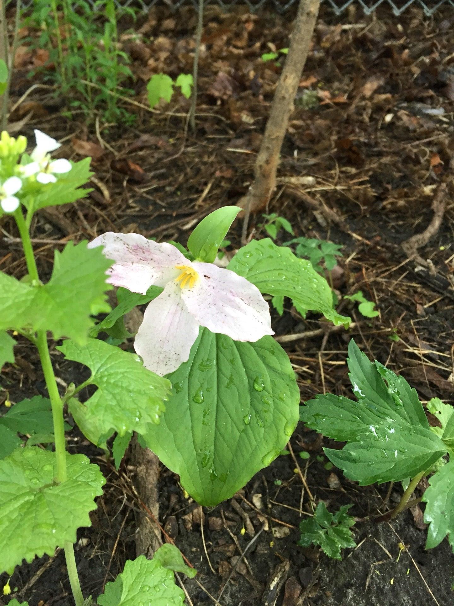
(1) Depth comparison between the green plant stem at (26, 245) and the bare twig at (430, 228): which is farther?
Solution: the bare twig
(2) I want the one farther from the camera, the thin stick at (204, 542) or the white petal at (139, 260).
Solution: the thin stick
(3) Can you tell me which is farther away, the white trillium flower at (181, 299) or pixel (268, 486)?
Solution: pixel (268, 486)
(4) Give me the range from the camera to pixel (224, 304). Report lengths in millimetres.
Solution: 307 mm
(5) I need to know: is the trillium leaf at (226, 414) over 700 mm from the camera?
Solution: no
